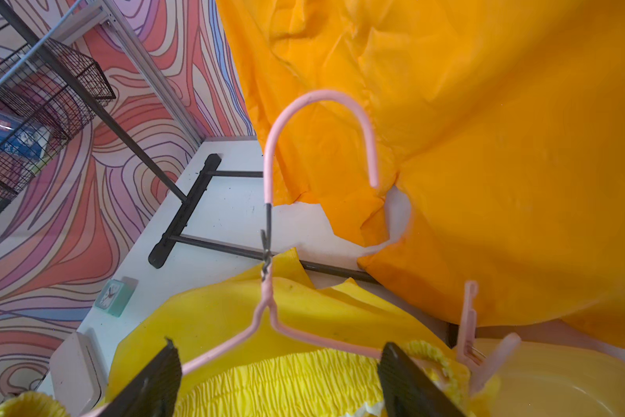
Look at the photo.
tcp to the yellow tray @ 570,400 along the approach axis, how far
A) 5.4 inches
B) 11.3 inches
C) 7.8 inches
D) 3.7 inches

D)

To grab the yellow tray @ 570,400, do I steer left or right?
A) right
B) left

A)

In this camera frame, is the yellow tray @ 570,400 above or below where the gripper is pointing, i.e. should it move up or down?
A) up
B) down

B)

